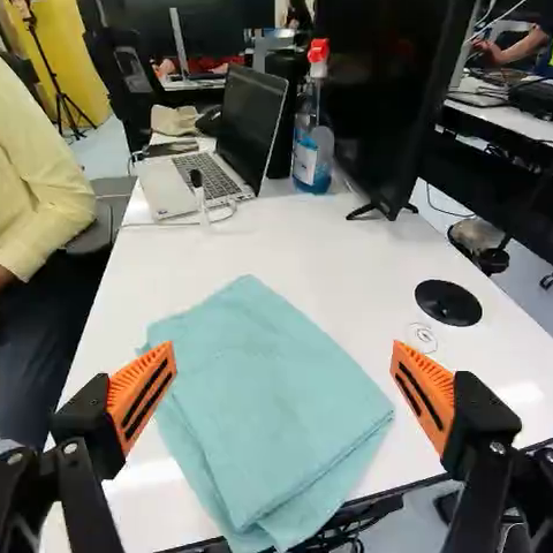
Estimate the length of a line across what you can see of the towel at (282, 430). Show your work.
True span ≈ 26.6 cm
Endpoints: (205, 301), (332, 513)
Apparent span = sqrt((332 - 205)^2 + (513 - 301)^2) = 247 px
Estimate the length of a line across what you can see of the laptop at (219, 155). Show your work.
True span ≈ 34.9 cm
Endpoints: (163, 218), (286, 82)
Apparent span = sqrt((286 - 163)^2 + (218 - 82)^2) = 183 px
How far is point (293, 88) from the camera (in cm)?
57.3
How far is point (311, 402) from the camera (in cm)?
28.4
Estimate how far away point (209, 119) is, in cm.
92.9
